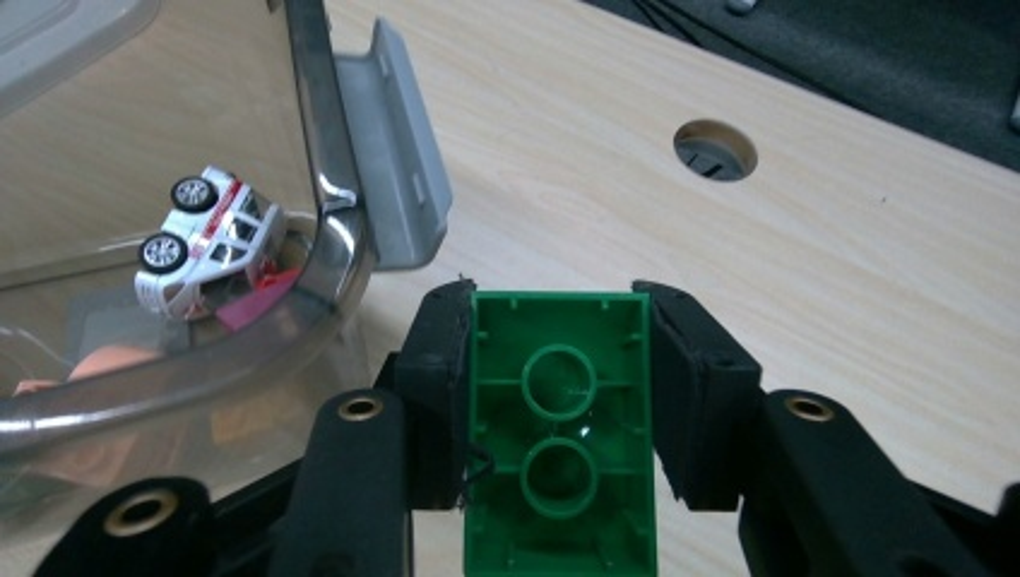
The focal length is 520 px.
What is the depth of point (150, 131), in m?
0.290
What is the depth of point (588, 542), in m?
0.081
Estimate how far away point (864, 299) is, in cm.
26.2
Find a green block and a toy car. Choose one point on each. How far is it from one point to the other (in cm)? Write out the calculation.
Green block: at (561, 508), depth ~ 7.7 cm
Toy car: at (210, 251), depth ~ 20.6 cm
Difference across the image ~ 13.5 cm
Depth difference = 20.6 - 7.7 = 12.9 cm
Straight-line distance = sqrt(difference across the image**2 + depth difference**2) = sqrt(13.5**2 + 12.9**2) = 18.7 cm
